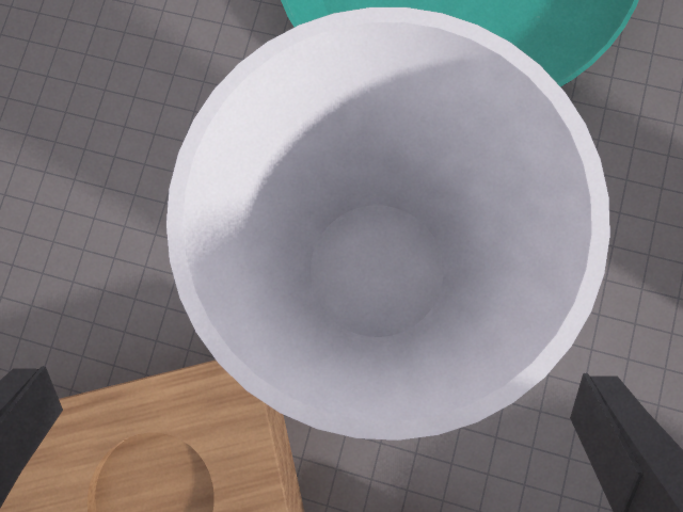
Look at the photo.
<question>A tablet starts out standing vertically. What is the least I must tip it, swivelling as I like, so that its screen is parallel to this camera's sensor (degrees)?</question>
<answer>82 degrees</answer>
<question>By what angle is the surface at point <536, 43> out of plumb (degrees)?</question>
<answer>90 degrees</answer>
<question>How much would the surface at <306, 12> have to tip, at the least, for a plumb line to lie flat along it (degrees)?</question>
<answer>57 degrees</answer>
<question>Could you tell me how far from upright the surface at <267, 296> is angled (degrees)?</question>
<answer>7 degrees</answer>
